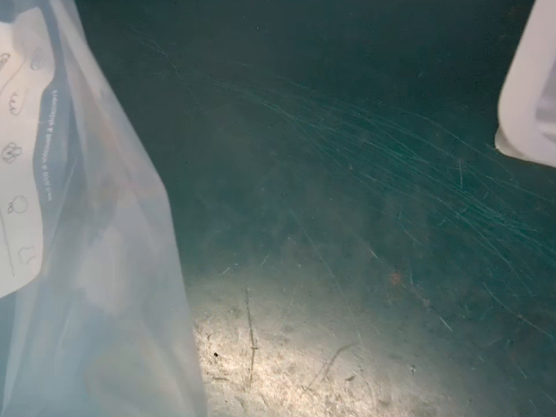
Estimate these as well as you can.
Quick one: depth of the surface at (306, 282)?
I'd say 25.4 centimetres.

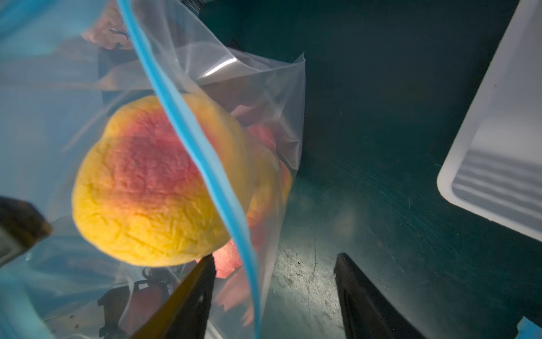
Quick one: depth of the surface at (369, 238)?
I'd say 27.0 centimetres.

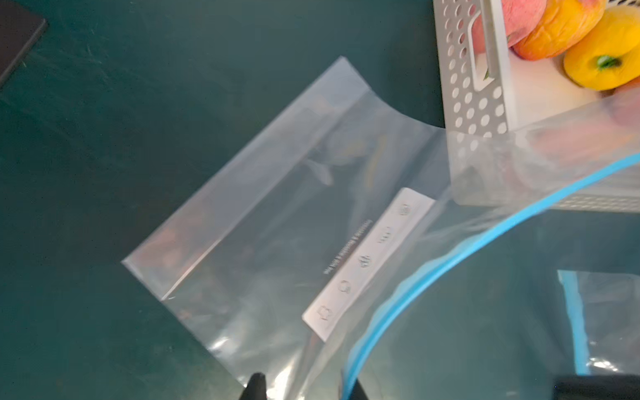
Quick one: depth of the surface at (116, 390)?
I'd say 18.2 centimetres.

